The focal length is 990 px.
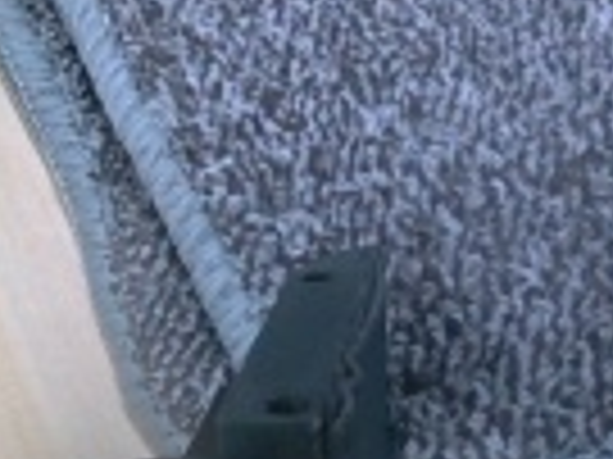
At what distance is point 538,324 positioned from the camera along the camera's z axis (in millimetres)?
98

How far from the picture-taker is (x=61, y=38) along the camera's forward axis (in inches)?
6.21

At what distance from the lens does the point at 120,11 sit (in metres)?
0.144

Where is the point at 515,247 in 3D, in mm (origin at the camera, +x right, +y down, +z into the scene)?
(21, 2, 96)

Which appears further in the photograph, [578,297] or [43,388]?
[43,388]

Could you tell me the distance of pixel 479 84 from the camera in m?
0.111

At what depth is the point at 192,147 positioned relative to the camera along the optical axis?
0.114 metres

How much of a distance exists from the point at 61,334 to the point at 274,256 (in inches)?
1.72

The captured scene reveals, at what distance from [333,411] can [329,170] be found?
42 millimetres

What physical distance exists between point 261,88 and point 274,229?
2.2 cm

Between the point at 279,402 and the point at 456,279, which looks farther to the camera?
the point at 456,279

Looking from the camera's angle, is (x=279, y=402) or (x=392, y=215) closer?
(x=279, y=402)

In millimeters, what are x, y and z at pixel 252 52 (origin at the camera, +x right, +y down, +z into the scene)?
(-6, -21, 124)

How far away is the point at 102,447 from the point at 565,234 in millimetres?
62

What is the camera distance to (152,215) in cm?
13.2

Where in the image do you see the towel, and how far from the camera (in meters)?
[606,20], 0.120 meters

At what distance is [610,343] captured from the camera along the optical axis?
0.297 feet

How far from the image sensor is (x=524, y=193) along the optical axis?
0.327 ft
